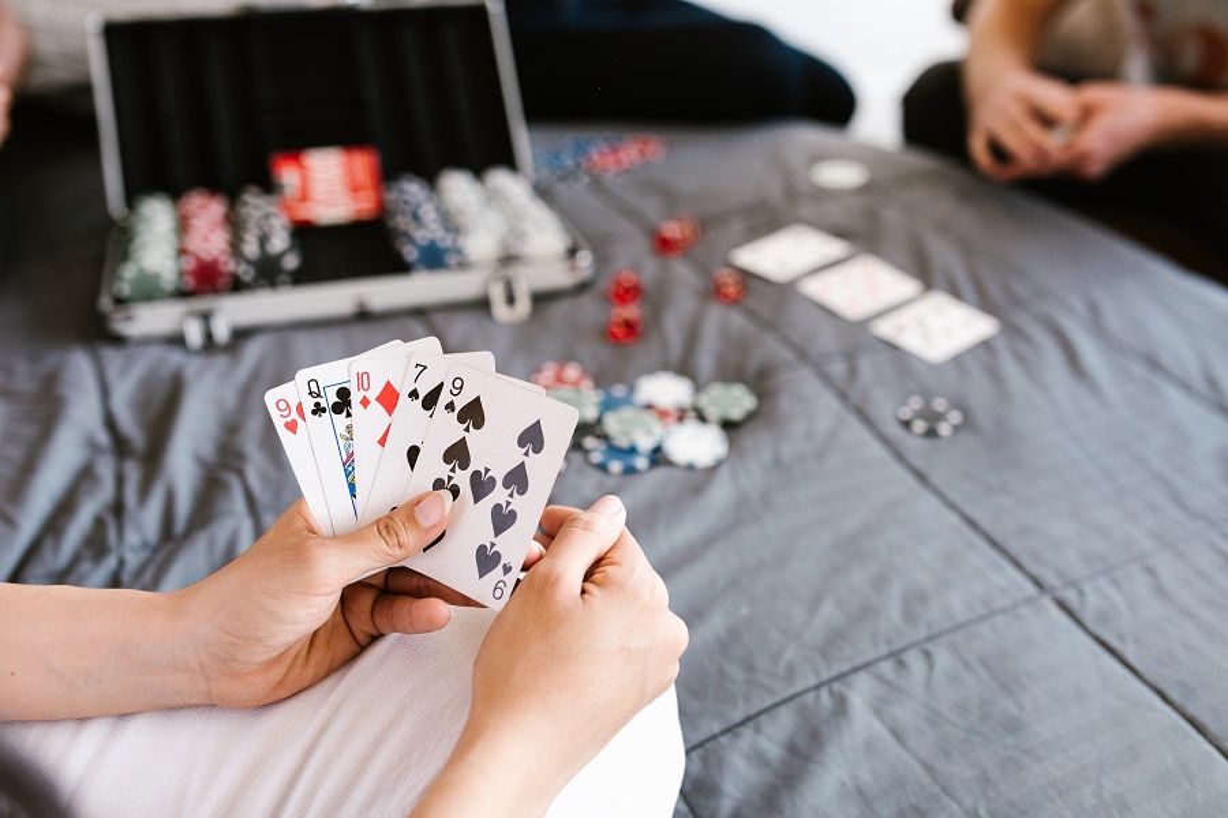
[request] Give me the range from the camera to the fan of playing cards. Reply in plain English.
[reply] Its depth is about 52.8 centimetres.
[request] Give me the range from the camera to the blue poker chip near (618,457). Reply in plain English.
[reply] Its depth is about 69.7 centimetres.
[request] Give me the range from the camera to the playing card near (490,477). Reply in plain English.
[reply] Its depth is about 51.9 centimetres.
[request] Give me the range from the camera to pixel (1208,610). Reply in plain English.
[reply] Its depth is about 60.9 centimetres.
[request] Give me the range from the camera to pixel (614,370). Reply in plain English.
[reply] Its depth is about 78.2 centimetres.
